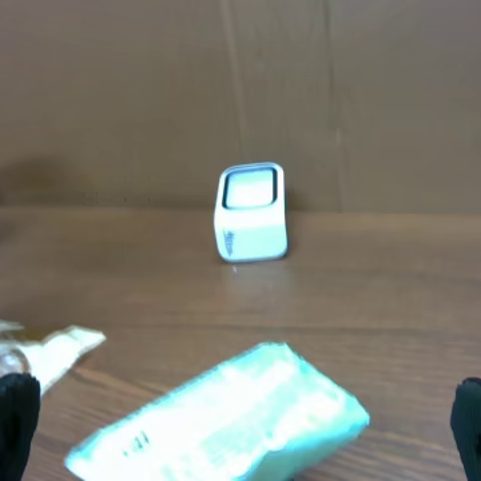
the small white box-shaped plastic scanner forward offset from the jaw tips along the approach axis - 423mm
the packet located at (261, 416) above/below tool axis (wrist cam) - 90mm down
distance camera to the packet located at (261, 416) - 205mm
